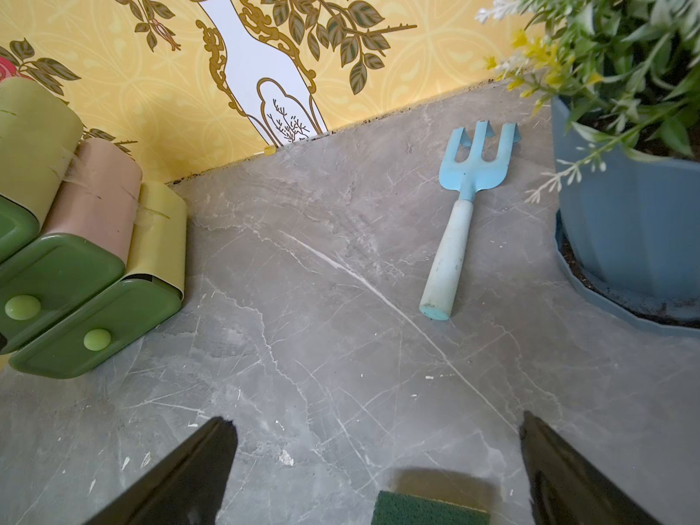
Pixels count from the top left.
The separation between the fingertips and the light green knob seen at (98, 337) measures forty-one centimetres.
The gripper's remaining advance to be level with the round green knob seen at (22, 307) is eighteen centimetres.
To reach the round green knob seen at (22, 307), the hand has to go left.
